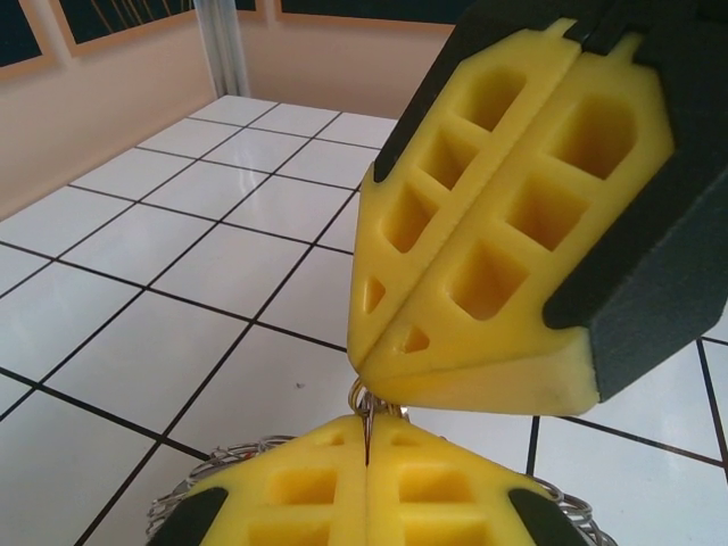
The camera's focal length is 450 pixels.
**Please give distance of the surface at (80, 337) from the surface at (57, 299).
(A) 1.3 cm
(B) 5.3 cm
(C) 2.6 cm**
B

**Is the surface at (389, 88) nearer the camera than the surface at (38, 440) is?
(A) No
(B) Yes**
A

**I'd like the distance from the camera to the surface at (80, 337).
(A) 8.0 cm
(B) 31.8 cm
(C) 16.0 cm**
B

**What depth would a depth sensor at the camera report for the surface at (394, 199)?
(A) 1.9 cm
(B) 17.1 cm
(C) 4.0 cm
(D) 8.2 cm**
D

